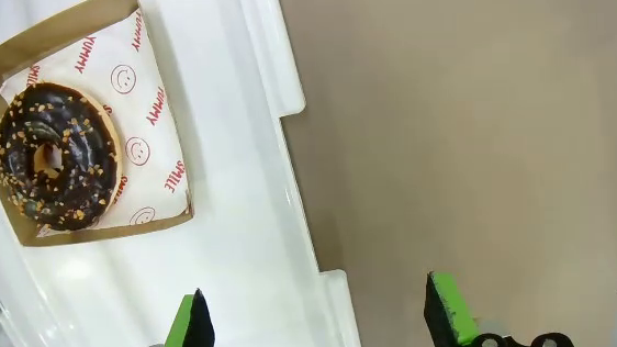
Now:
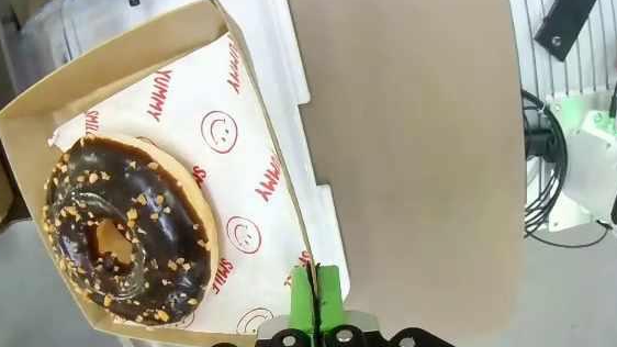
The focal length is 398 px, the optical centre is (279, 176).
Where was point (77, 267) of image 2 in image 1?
moved
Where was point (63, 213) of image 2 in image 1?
moved
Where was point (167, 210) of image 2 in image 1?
moved
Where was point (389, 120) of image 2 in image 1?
[450, 142]
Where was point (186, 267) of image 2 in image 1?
moved
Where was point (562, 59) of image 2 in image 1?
out of view
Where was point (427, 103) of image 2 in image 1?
[513, 110]
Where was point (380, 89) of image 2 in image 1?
[434, 85]
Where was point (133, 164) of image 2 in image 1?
moved
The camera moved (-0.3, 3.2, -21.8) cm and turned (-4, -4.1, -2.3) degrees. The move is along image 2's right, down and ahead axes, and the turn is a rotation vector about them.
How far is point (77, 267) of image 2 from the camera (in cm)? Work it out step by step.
In image 1: it moved, so can't triangulate
Estimated depth ≈ 17.2 cm
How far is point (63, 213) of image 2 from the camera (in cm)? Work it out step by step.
In image 1: it moved, so can't triangulate
Estimated depth ≈ 16.6 cm
